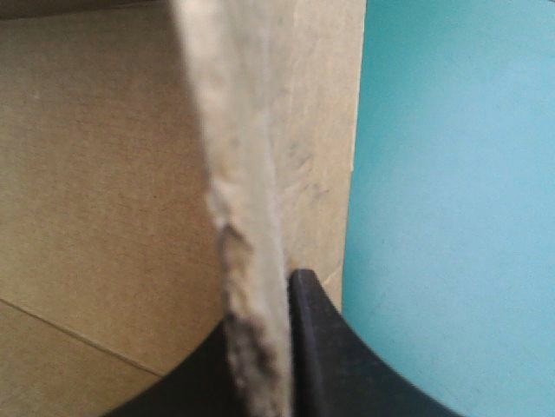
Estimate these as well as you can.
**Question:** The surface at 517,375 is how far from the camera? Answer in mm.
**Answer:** 275

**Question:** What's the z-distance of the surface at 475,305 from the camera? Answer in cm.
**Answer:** 29.3

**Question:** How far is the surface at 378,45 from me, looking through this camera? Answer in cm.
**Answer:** 37.3

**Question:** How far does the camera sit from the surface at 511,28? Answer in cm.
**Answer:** 35.7

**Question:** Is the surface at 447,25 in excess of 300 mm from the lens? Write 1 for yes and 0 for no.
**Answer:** 1

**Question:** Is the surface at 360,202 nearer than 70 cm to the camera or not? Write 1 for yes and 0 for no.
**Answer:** 1

